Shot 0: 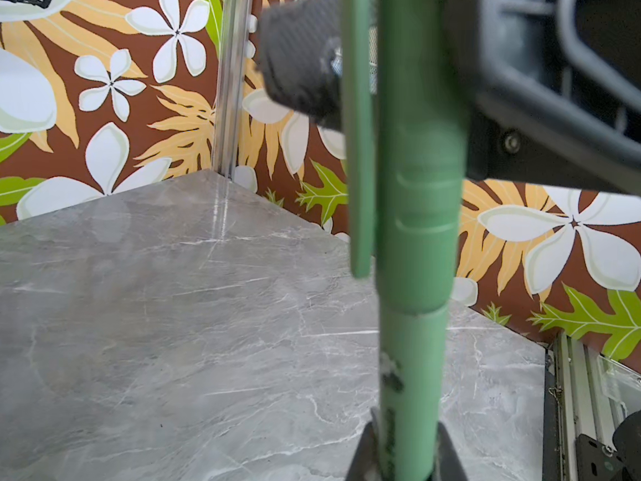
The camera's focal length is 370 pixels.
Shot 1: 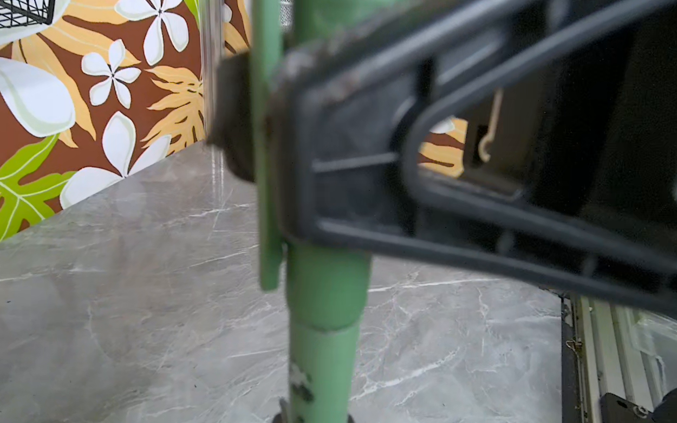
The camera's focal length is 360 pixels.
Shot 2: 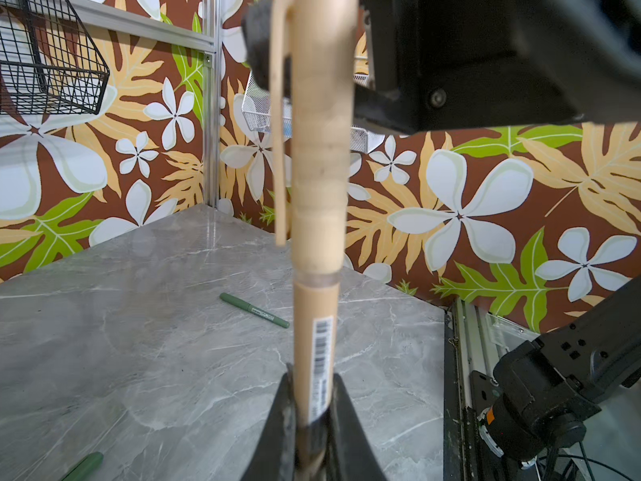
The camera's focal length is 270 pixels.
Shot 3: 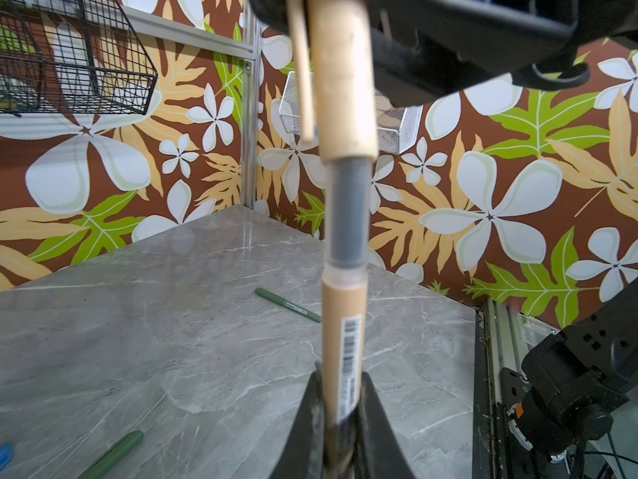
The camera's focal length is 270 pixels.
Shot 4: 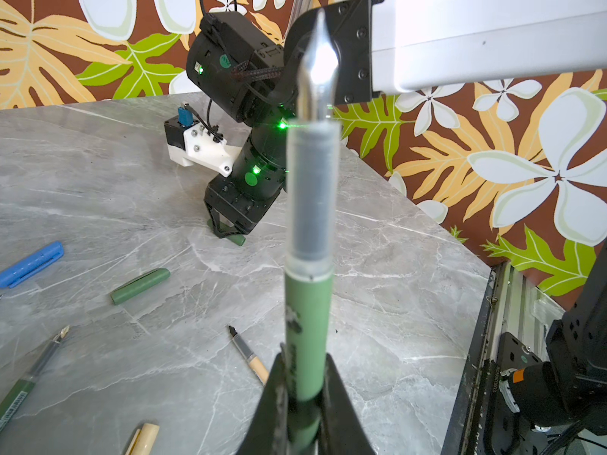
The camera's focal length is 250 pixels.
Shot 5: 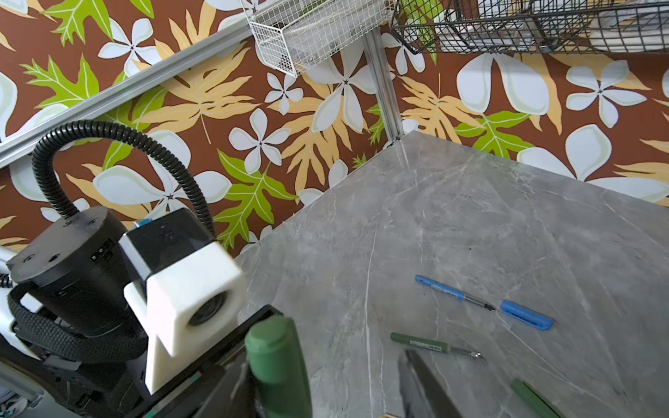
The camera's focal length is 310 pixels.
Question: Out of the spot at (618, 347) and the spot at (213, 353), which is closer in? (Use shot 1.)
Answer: the spot at (213, 353)

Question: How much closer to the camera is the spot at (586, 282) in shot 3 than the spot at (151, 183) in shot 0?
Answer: 23.2 cm

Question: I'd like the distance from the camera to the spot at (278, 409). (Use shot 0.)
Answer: 40.5 cm

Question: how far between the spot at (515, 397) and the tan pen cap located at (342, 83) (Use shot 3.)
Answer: 53.5 cm

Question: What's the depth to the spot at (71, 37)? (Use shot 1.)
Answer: 46.6 cm

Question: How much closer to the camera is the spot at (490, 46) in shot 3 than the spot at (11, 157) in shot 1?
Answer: 37.6 cm

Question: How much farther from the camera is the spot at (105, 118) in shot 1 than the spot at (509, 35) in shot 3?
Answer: 48.7 cm

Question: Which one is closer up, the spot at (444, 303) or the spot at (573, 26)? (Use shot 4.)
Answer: the spot at (573, 26)

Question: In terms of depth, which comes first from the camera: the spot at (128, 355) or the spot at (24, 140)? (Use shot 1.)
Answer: the spot at (128, 355)

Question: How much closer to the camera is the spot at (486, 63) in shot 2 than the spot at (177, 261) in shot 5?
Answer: 2.8 cm

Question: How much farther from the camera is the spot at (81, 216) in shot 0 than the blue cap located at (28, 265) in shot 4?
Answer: 35.3 cm

